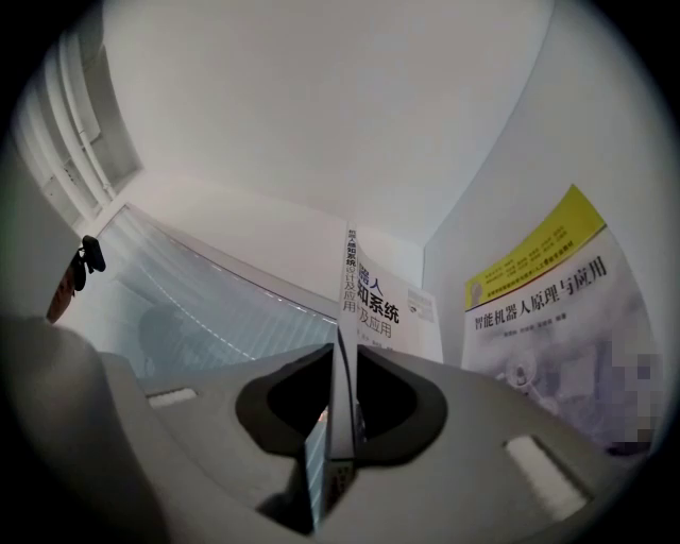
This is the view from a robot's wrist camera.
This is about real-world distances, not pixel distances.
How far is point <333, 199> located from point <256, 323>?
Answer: Close to 39.5 centimeters.
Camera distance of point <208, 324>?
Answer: 33.5 centimeters, roughly.
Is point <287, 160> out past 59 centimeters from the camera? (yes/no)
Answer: No
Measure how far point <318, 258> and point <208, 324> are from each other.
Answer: It's about 34.7 centimeters.
